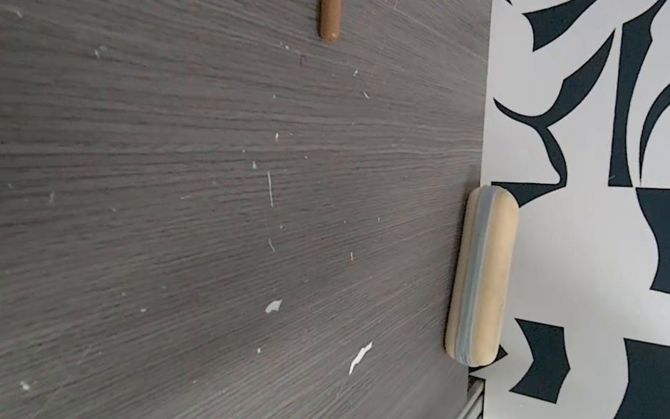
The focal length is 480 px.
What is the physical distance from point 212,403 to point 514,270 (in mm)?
490

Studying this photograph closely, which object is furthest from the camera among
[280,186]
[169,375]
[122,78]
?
[280,186]

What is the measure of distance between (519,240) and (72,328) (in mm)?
552

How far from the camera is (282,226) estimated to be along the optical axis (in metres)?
0.25

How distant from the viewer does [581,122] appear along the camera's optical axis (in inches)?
22.15

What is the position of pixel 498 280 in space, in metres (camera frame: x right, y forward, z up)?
(0.169, 0.486, -0.070)

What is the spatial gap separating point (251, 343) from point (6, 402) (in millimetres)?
112

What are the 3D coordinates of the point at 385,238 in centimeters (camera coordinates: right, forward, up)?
(3.8, 36.0, -2.2)

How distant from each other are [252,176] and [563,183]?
0.47 m

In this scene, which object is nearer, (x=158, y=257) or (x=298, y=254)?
(x=158, y=257)

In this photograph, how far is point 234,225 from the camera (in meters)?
0.22

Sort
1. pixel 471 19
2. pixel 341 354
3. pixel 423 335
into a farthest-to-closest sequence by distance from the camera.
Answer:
1. pixel 471 19
2. pixel 423 335
3. pixel 341 354

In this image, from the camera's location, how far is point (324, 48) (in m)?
0.28

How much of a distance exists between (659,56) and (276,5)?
0.47 metres

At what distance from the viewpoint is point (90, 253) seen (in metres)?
0.16

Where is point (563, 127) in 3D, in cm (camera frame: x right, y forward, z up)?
(26.9, 57.3, 8.8)

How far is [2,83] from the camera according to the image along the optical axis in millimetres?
141

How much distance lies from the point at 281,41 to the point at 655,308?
51.6cm

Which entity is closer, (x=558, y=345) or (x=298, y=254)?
(x=298, y=254)

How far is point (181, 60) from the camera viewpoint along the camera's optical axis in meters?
0.19

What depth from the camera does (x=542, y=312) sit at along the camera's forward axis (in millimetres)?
595

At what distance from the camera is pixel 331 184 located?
11.47 inches

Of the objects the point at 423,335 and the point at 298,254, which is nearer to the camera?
the point at 298,254
